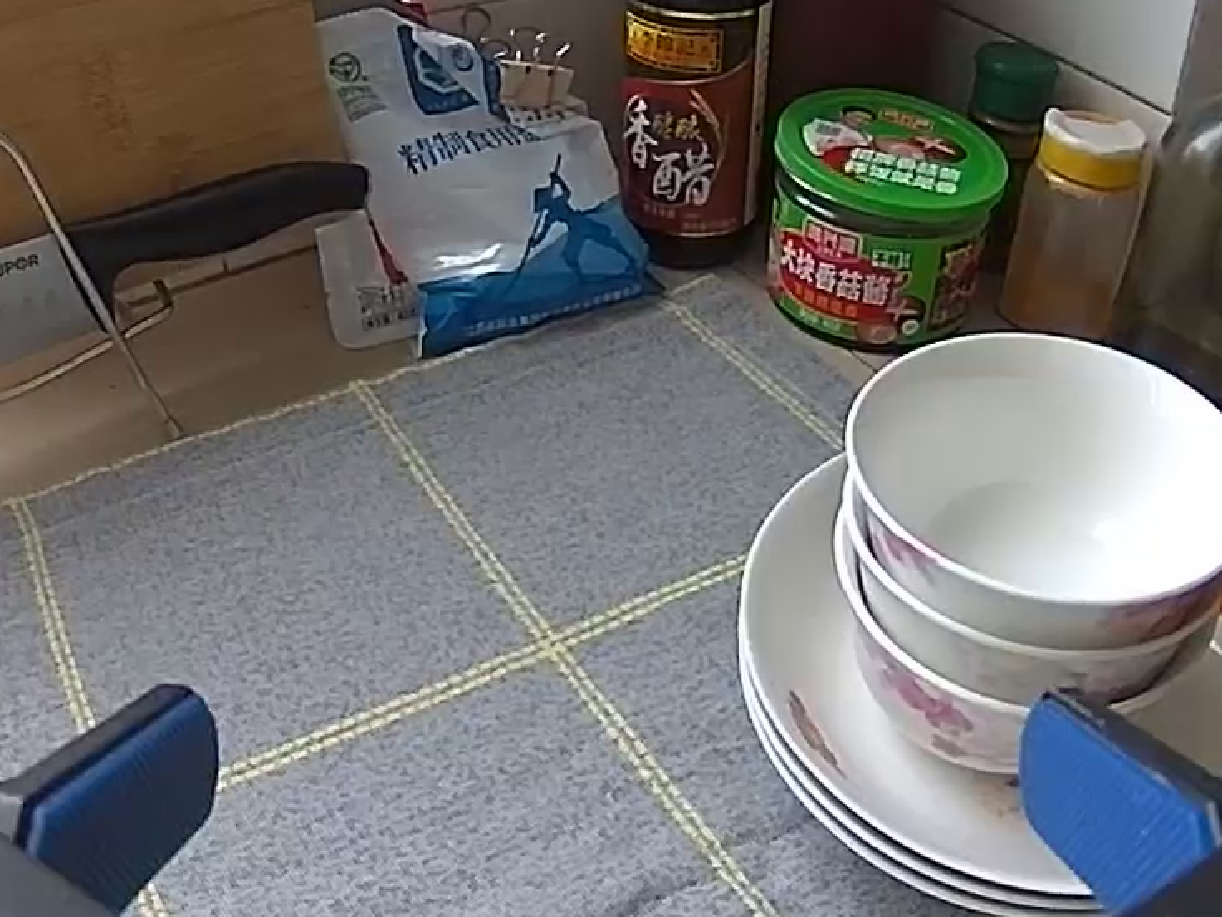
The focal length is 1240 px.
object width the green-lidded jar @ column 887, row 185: 9cm
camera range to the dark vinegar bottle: 54cm
